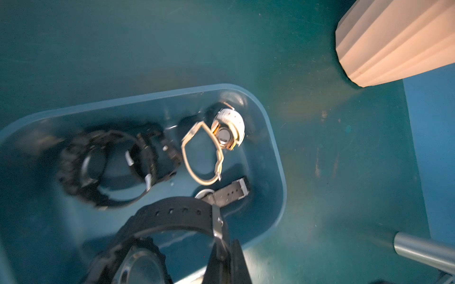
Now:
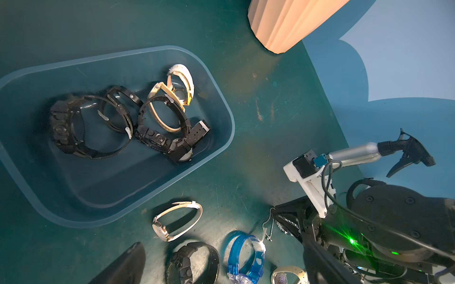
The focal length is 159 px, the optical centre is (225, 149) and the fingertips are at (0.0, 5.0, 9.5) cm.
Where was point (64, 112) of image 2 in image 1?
[81, 147]
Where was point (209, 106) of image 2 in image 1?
[257, 156]
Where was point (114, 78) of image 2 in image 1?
[150, 114]
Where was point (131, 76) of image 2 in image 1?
[171, 111]
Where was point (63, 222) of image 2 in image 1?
out of view
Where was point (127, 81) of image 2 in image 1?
[166, 117]
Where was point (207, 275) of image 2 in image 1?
out of view
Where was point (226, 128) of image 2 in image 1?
[273, 197]
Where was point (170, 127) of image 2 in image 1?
[199, 178]
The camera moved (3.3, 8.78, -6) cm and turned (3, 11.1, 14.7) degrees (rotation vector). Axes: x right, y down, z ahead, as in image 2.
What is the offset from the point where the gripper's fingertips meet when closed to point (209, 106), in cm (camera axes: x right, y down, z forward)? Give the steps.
Same point in image 1: (257, 156)
Lens distortion: small
With the camera's turn undone = (257, 156) rotated by (-3, -11.1, -14.7) degrees = (228, 160)
Shift in y = 160 − 106 = 54 px
Pixels from centre = 160 − 149 = 11 px
Depth = (focal length × move down − pixels from centre × move ahead) / shift = (159 × 8.78 − 11 × (-6)) / 54 = (1396.02 − (-66)) / 54 = 1462.02 / 54 = 27.1 cm
Right of the camera ≈ -2.7 cm
Down from the camera ≈ -7.0 cm
From the fingertips = (right, down, depth) − fingertips = (-2.7, -7.0, 27.1) − (0.0, 5.0, 9.5) = (-2.7, -12.0, 17.6) cm
Between the fingers? no
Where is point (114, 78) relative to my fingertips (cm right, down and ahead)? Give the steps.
Same point in image 1: (150, 114)
Lens distortion: small
With the camera's turn undone = (150, 114) rotated by (-3, -11.1, -14.7) degrees = (103, 145)
Shift in y = 145 − 78 = 67 px
Pixels from centre = 145 − 149 = -4 px
Depth = (focal length × move down − pixels from centre × move ahead) / shift = (159 × 8.78 − (-4) × (-6)) / 67 = (1396.02 − 24) / 67 = 1372.02 / 67 = 20.5 cm
Right of the camera ≈ -14.2 cm
Down from the camera ≈ -8.7 cm
From the fingertips = (right, down, depth) − fingertips = (-14.2, -8.7, 20.5) − (0.0, 5.0, 9.5) = (-14.2, -13.7, 11.0) cm
Between the fingers? no
